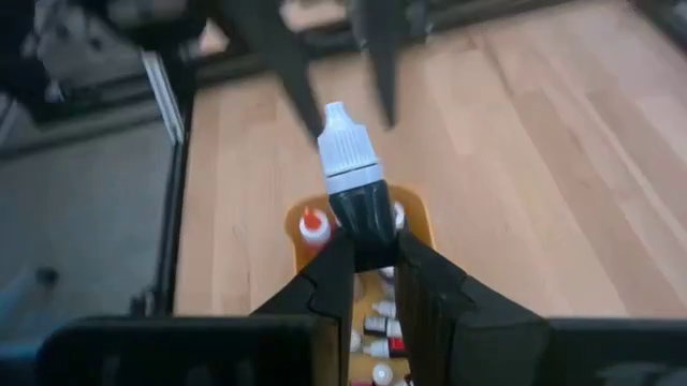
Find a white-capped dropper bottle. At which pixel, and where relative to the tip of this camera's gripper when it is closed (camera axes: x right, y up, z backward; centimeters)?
[351,188], offset (-0.8, 2.0, 1.3)

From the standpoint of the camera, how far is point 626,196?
0.39 meters

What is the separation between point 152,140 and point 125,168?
0.08m

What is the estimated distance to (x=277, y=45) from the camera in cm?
12.1

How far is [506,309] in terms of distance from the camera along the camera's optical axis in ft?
0.20

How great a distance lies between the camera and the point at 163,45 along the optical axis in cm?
17.4

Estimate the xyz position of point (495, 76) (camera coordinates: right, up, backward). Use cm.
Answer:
(22.3, 17.1, -50.9)

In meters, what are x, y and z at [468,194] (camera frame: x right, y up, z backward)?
(0.152, -0.002, -0.423)

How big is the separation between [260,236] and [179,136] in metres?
0.24

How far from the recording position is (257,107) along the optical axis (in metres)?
0.56

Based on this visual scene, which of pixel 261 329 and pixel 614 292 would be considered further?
pixel 614 292

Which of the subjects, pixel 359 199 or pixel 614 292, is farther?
pixel 614 292

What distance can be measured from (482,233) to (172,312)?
14.80 inches

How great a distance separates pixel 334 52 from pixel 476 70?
0.761 ft

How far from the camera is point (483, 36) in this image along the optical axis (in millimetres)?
555

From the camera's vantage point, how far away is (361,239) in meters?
0.10

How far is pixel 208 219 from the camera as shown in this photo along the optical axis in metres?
0.47

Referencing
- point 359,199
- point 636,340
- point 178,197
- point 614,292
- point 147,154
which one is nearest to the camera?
point 636,340
